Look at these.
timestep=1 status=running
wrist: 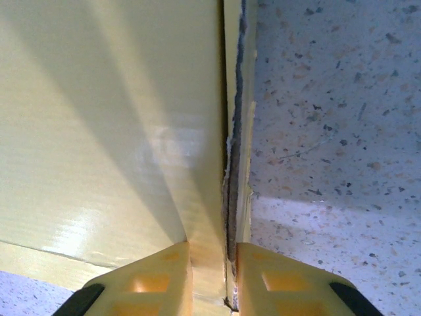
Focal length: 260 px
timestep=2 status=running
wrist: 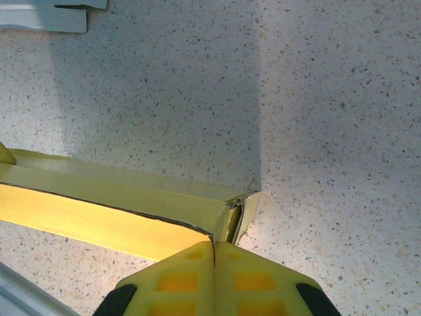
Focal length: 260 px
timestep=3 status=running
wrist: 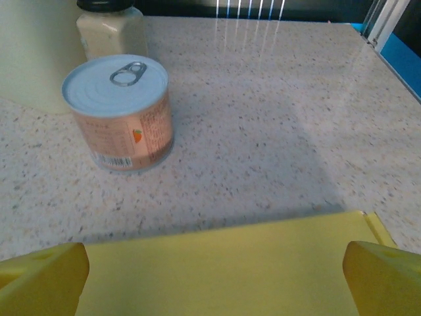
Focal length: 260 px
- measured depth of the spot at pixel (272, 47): 36cm
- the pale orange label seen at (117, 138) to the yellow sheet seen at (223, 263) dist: 11cm
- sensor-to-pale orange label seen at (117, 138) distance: 18cm
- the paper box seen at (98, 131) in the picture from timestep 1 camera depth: 8cm
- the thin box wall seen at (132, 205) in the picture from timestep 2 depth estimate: 11cm
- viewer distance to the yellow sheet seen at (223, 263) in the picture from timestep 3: 14cm
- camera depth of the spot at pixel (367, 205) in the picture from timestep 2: 21cm
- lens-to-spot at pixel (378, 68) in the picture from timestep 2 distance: 21cm
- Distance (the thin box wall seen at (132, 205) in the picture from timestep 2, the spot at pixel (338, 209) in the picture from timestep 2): 18cm
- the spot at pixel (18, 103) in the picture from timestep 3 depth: 26cm
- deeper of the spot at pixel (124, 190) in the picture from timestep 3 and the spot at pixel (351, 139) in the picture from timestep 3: The spot at pixel (351, 139) in the picture from timestep 3
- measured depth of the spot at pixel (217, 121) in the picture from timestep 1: 6cm
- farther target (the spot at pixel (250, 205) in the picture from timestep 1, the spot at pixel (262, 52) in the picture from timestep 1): The spot at pixel (250, 205) in the picture from timestep 1
